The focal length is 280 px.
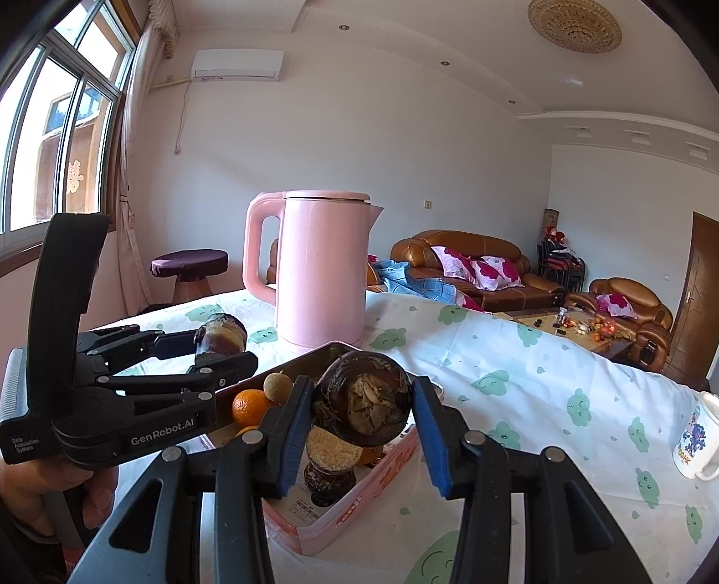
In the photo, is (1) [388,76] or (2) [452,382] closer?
(2) [452,382]

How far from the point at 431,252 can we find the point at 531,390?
2360mm

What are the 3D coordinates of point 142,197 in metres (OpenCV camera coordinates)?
(-1.853, -0.855, 1.764)

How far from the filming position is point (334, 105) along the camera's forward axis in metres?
2.220

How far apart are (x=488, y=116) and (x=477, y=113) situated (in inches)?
8.46

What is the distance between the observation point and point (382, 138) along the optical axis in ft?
8.205

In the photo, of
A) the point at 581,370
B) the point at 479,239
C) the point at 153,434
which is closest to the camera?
the point at 153,434

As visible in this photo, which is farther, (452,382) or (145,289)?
(145,289)

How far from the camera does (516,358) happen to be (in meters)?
0.366

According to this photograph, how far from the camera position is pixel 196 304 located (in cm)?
43.8

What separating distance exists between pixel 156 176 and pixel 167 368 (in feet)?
7.753

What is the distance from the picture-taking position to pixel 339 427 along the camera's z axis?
0.339ft

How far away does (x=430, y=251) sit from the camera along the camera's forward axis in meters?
2.585

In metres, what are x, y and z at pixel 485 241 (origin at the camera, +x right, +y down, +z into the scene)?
(1.482, -0.620, 3.052)

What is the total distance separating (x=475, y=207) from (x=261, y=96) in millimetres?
2692

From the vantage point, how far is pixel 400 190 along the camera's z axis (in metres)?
2.735

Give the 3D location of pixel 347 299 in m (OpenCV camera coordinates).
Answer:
(-0.017, 0.011, 0.388)

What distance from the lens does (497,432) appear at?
0.825 feet

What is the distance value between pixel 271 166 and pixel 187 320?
218.5 centimetres

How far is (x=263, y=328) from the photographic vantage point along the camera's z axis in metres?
0.451

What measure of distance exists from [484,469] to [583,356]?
0.412m

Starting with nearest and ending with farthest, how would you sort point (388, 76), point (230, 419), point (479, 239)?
1. point (230, 419)
2. point (388, 76)
3. point (479, 239)
